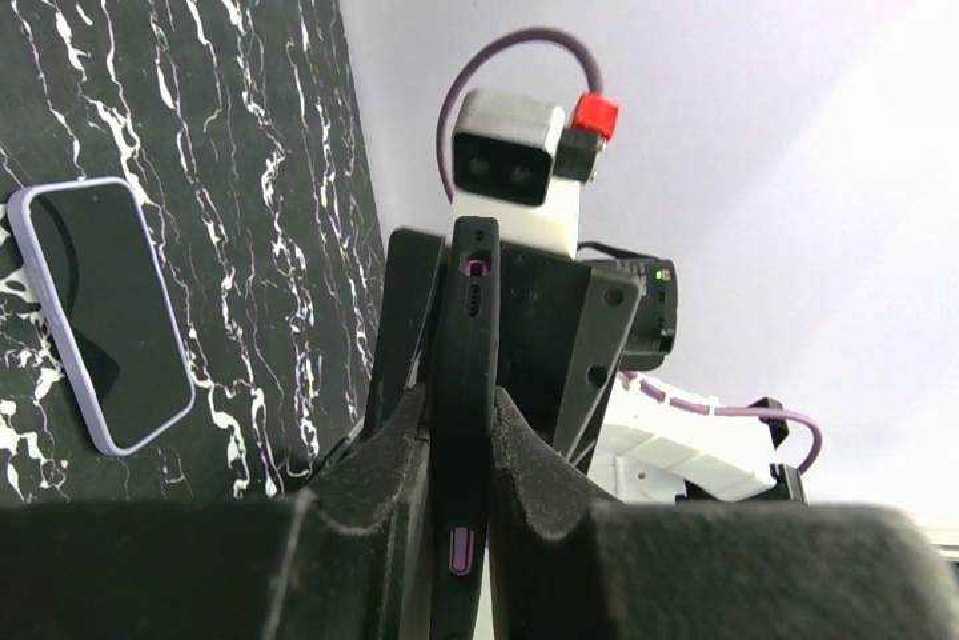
Do I correct left or right to get aligned with the phone case at [21, 227]? Answer: left
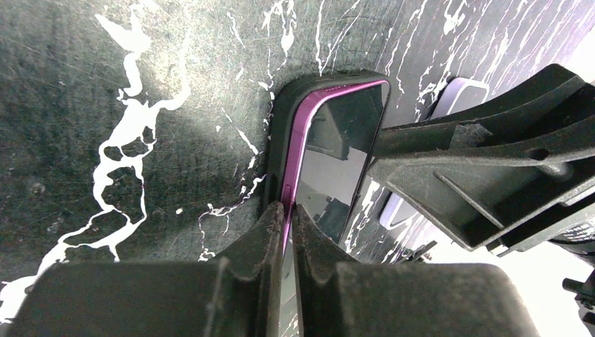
Do I correct left or right to get aligned with the phone at [327, 108]? Answer: right
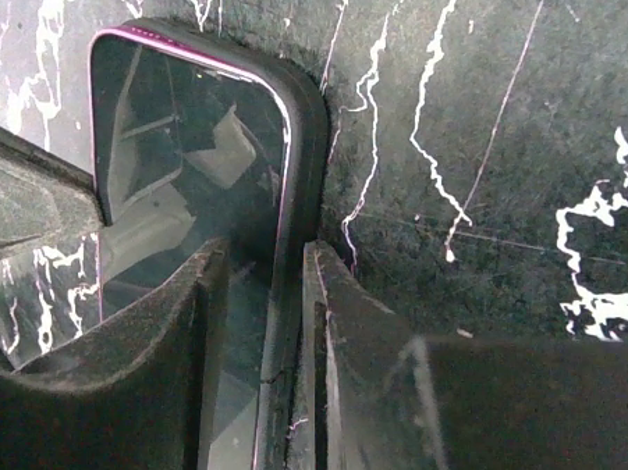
Do I correct left or right to get aligned with the phone at [208, 109]? Answer: left
